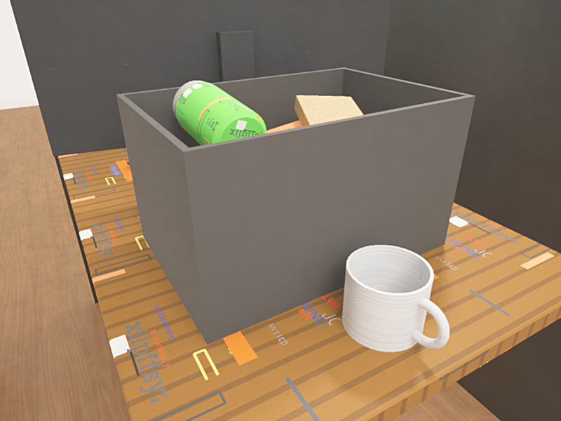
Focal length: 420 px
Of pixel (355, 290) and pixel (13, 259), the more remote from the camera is pixel (13, 259).
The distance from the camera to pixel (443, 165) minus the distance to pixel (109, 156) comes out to -17.1 inches.
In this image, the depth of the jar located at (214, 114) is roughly 18.2 inches.
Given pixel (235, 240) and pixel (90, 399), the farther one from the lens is pixel (90, 399).
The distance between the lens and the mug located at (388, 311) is 16.4 inches.
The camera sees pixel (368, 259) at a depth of 19.3 inches.
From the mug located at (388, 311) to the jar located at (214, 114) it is 11.0 inches.
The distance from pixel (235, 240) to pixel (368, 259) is 6.7 inches.
